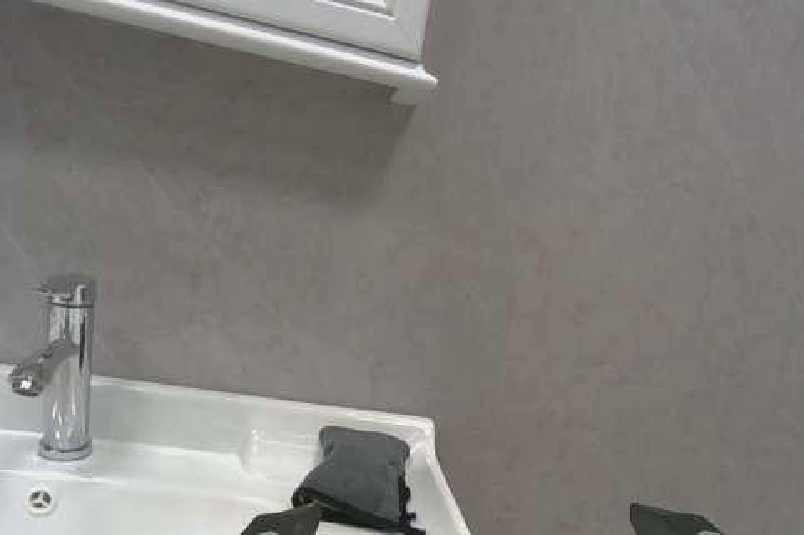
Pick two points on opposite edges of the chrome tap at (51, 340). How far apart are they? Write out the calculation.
True size ~ 19.0 cm
Edges: (48, 458), (54, 276)
Apparent size = sqrt((54 - 48)**2 + (458 - 276)**2) = 182 px
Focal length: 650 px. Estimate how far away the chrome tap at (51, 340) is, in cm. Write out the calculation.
Distance from the camera = focal length * true size / apparent size = 650 * 19.0 / 182 = 67.9 cm
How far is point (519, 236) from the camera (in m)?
0.790
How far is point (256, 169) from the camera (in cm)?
71.3
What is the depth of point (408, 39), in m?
0.611
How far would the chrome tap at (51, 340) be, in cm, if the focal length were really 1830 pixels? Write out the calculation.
Distance from the camera = focal length * true size / apparent size = 1830 * 19.0 / 182 = 191.0 cm
